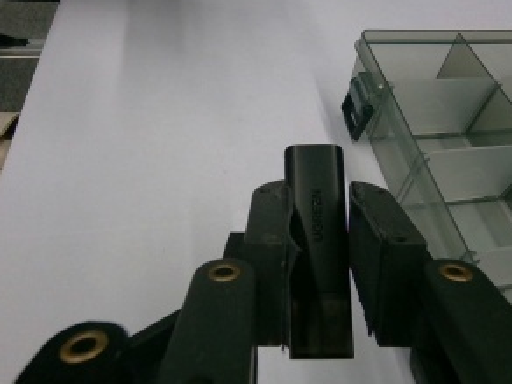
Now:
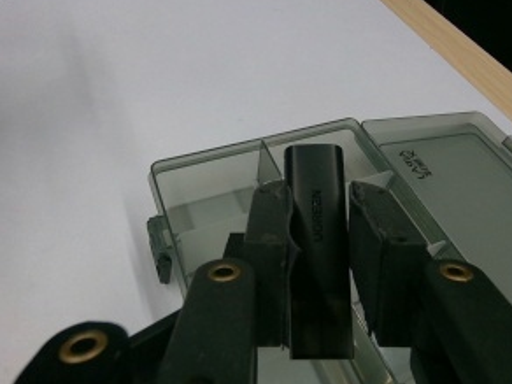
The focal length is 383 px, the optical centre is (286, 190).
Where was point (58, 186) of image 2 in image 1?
[259, 57]
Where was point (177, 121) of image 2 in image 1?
[358, 28]
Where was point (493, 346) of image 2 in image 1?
on the gripper
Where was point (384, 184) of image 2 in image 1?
out of view
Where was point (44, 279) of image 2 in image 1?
[252, 119]
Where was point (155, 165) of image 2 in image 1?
[365, 33]
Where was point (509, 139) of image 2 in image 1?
out of view
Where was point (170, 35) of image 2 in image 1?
out of view
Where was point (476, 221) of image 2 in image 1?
out of view
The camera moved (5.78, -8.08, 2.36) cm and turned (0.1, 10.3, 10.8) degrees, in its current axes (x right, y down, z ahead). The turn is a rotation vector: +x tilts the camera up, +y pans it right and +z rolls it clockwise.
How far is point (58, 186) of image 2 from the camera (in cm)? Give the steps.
Same point in image 1: (259, 57)
Lens distortion: small
Without the rotation = (259, 57) rotated by (-0.1, -10.3, -10.8) degrees = (163, 67)
Disparity in y = 67 − 186 = -119 px
Pixels from centre = 67 − 190 = -123 px
Depth = (focal length × move down − pixels from centre × move ahead) ÷ disparity = (383 × (-8.08) − (-123) × 2.36) ÷ (-119) = (-3094.64 − (-290.28)) ÷ (-119) = -2804.36 ÷ (-119) = 23.6 cm
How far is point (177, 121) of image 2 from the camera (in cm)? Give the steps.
Same point in image 1: (358, 28)
Lens distortion: small
Without the rotation = (358, 28) rotated by (-0.1, -10.3, -10.8) degrees = (258, 26)
Disparity in y = 26 − 121 = -95 px
Pixels from centre = 26 − 190 = -164 px
Depth = (focal length × move down − pixels from centre × move ahead) ÷ disparity = (383 × (-8.08) − (-164) × 2.36) ÷ (-95) = (-3094.64 − (-387.04)) ÷ (-95) = -2707.6 ÷ (-95) = 28.5 cm
